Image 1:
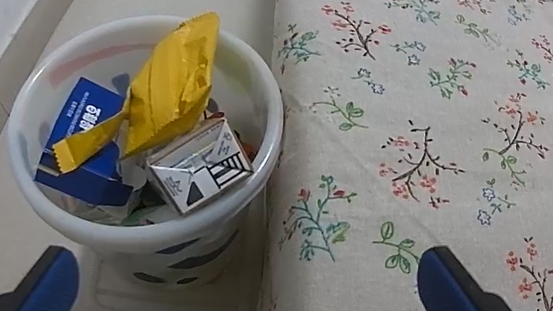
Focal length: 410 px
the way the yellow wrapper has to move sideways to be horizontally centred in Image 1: right.
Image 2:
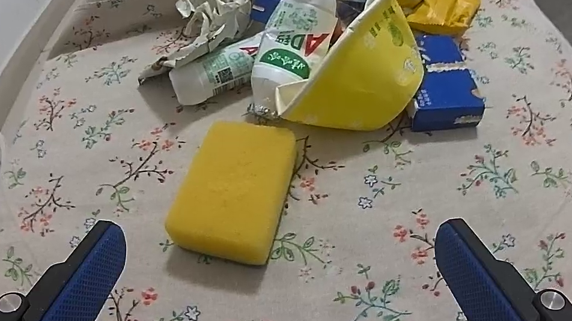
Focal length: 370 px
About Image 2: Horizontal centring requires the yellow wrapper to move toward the left.
